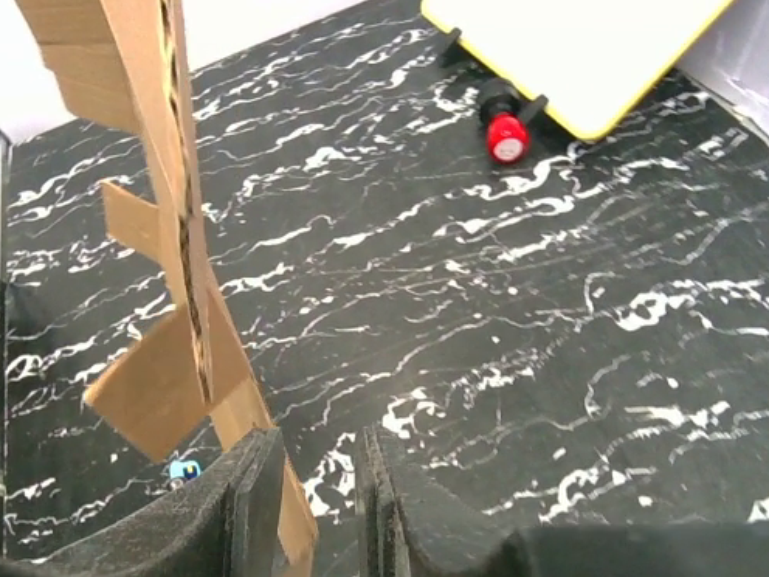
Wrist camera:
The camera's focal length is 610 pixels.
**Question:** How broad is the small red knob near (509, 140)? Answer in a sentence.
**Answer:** A grasp on the small red knob near (509, 140) requires a jaw opening of about 3.8 cm.

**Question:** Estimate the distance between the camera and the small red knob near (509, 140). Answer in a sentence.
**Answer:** The camera is separated from the small red knob near (509, 140) by 54.1 cm.

